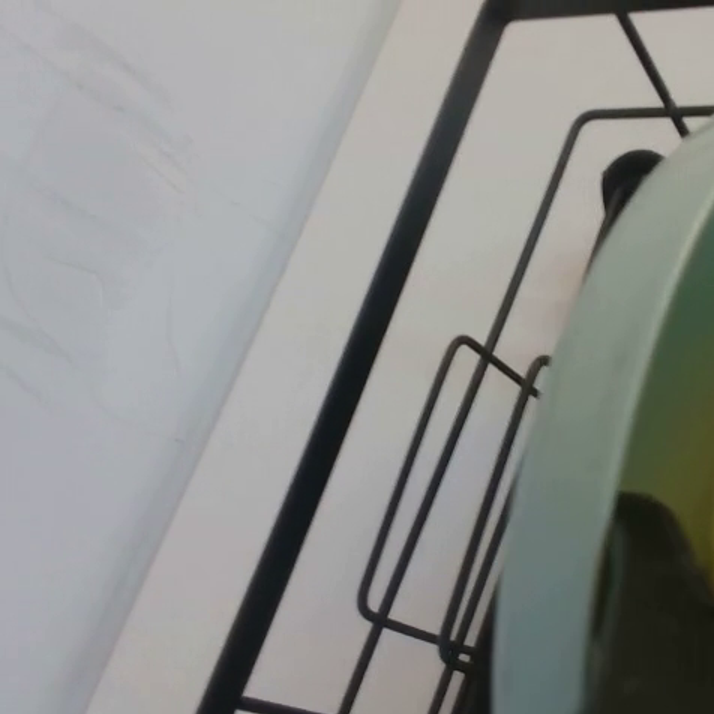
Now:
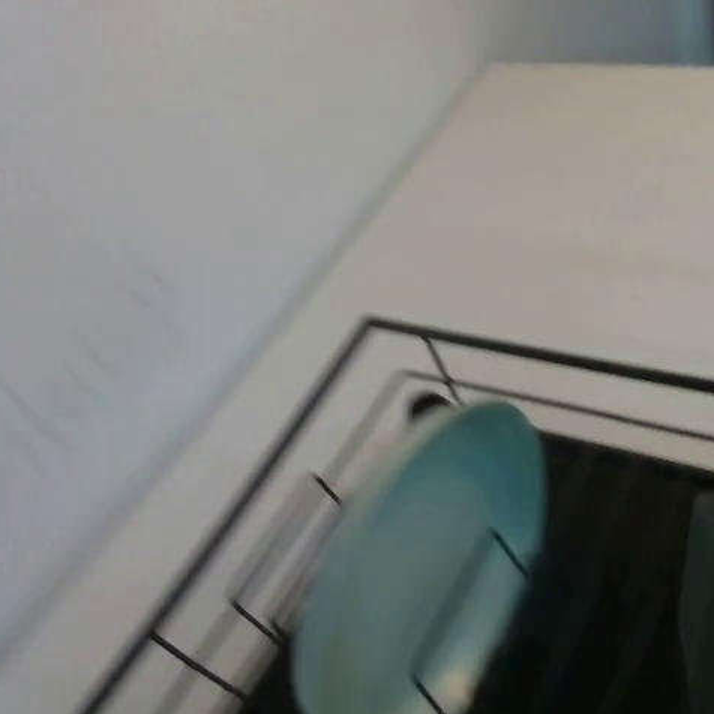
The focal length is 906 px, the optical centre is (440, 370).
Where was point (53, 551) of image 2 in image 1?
[62, 502]
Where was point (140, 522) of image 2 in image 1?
[178, 444]
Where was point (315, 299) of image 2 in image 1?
[363, 87]
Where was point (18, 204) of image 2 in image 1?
out of view
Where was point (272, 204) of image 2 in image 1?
out of view
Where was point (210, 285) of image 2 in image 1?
[197, 85]
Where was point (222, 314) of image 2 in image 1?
[228, 128]
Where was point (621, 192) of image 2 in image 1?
out of view
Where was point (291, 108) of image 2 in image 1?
out of view
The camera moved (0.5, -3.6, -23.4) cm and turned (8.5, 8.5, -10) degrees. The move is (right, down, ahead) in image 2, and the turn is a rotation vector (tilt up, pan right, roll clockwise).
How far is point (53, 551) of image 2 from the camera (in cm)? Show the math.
Same point in image 1: (62, 502)
Lens distortion: small
Without the rotation = (62, 502) rotated by (-8.5, -8.5, 10) degrees = (-154, 571)
Shift in x = -154 - 53 = -207 px
Pixels from centre = -154 - 440 = -594 px
Depth = (focal length * move right - pixels from centre * move ahead) / shift = (906 * 0.5 - (-594) * (-23.4)) / (-207) = (453 - 13899.6) / (-207) = -13446.6 / (-207) = 65.0 cm
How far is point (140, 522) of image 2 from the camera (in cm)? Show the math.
Same point in image 1: (178, 444)
Lens distortion: small
Without the rotation = (178, 444) rotated by (-8.5, -8.5, 10) degrees = (-4, 527)
Shift in x = -4 - 140 = -144 px
Pixels from centre = -4 - 440 = -444 px
Depth = (focal length * move right - pixels from centre * move ahead) / shift = (906 * 0.5 - (-444) * (-23.4)) / (-144) = (453 - 10389.6) / (-144) = -9936.6 / (-144) = 69.0 cm
